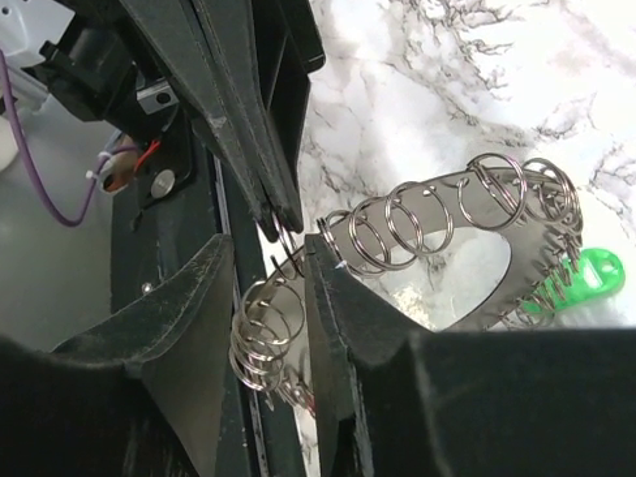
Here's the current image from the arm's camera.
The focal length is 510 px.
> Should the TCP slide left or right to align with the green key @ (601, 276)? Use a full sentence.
For alignment with the green key @ (601, 276), the direction of travel is right.
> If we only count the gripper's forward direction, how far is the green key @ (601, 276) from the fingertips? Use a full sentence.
Projected onto the approach axis, the distance from the fingertips to the green key @ (601, 276) comes to 3.5 cm.
